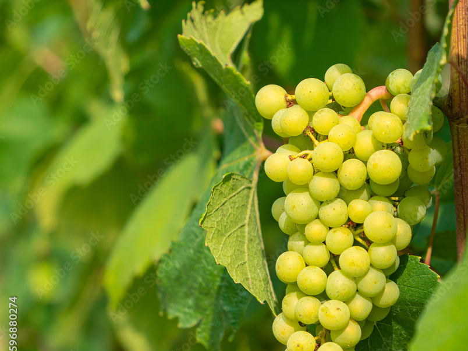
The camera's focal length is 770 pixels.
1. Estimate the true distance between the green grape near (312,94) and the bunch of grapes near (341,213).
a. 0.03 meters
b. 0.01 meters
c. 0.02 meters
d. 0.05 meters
d
